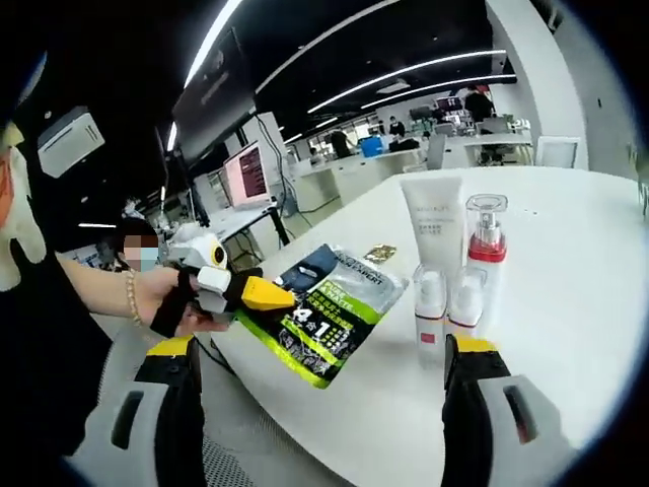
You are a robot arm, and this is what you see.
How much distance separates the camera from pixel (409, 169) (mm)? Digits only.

2453

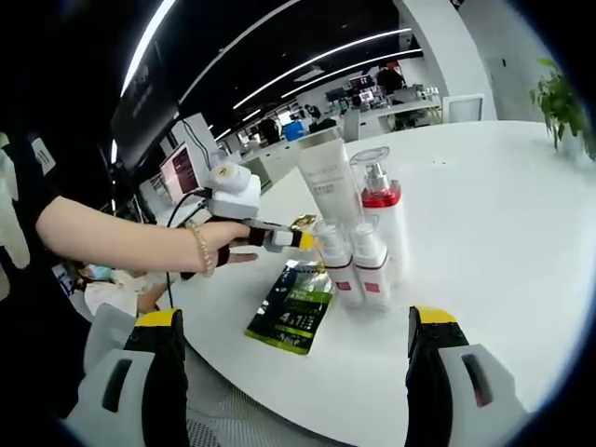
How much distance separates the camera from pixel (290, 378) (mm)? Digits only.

176

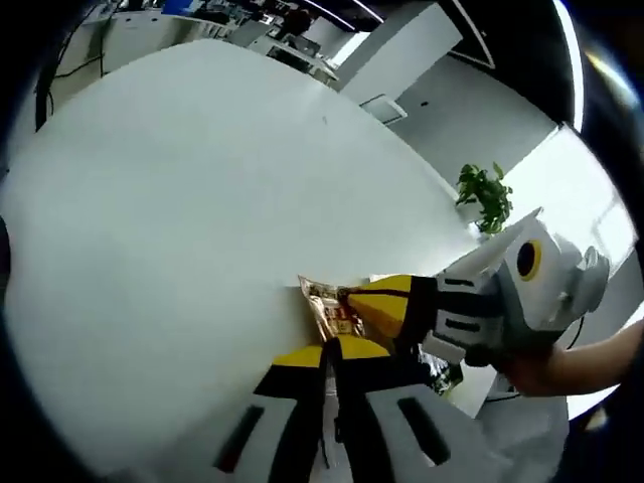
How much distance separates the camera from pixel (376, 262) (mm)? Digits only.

223

